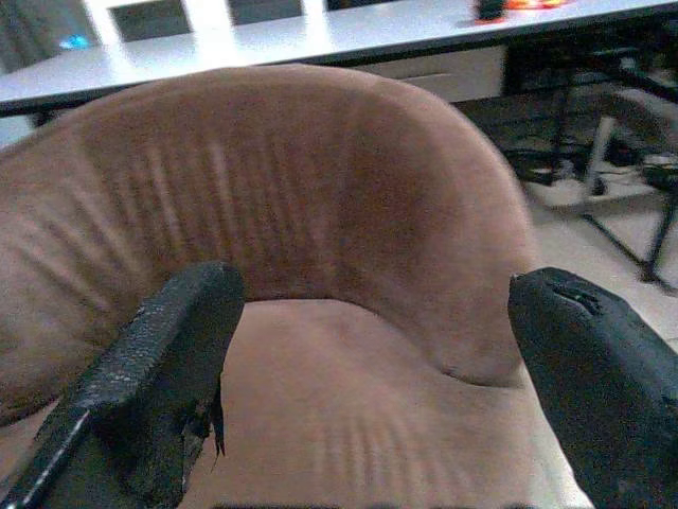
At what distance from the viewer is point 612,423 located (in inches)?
2.63

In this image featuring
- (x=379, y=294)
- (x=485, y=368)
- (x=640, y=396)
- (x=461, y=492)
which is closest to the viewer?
(x=640, y=396)

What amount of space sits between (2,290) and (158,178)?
258mm

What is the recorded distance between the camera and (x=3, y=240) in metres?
0.595

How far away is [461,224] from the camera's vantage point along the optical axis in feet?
1.640

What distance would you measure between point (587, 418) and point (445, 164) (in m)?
0.485

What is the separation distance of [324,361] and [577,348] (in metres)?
0.558

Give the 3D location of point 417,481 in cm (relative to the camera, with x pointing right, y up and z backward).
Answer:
(8.1, -24.6, -46.8)

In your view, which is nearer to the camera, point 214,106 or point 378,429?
point 378,429

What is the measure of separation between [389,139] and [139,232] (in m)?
0.419

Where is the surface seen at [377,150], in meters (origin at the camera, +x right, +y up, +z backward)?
(0.047, 0.144, -0.597)

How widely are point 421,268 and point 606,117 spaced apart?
1083mm

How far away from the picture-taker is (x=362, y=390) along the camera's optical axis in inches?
22.23

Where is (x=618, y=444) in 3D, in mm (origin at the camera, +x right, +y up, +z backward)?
(42, -29, -66)

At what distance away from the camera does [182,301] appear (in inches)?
2.93

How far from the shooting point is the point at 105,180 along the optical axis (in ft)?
2.189

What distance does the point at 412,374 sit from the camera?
0.591m

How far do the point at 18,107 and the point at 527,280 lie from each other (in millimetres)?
1005

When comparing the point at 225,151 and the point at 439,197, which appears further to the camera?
the point at 225,151

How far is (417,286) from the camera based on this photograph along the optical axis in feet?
1.835

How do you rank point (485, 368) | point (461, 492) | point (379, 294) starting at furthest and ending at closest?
1. point (379, 294)
2. point (485, 368)
3. point (461, 492)

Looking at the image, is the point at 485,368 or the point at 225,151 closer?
the point at 485,368

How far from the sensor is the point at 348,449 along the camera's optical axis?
19.51 inches
